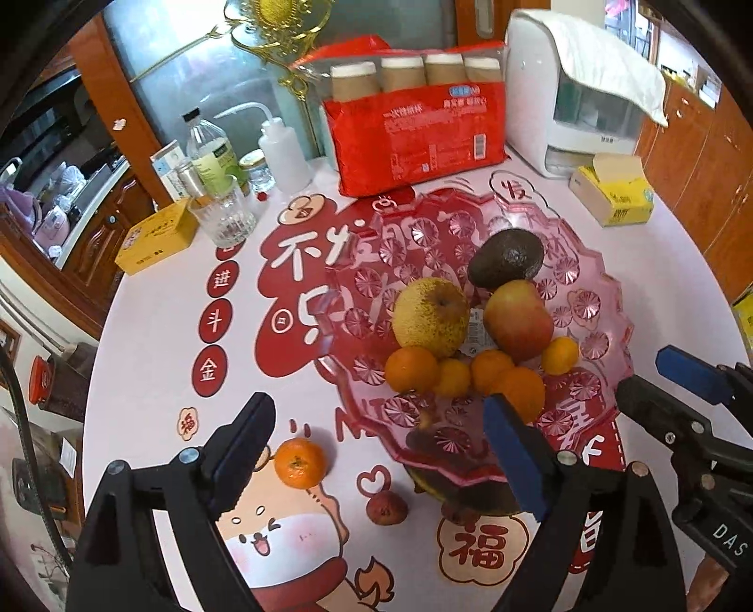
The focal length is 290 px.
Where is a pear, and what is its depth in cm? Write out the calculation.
Pixel: (430, 317)
Edge pixels: (395, 304), (468, 327)
Size in pixels = sqrt((468 - 395)**2 + (327 - 304)**2) = 77 px
True size ~ 6.1 cm
Distance = focal length * true size / size in pixels = 290 * 6.1 / 77 = 23.0 cm
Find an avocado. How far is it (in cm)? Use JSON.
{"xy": [506, 257], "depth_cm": 23.8}
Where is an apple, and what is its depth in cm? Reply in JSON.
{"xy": [517, 320], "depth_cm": 20.9}
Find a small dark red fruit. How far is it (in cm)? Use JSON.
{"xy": [387, 507], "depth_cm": 18.4}
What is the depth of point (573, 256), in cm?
23.7
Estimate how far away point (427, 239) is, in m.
0.289
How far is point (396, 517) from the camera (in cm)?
18.1
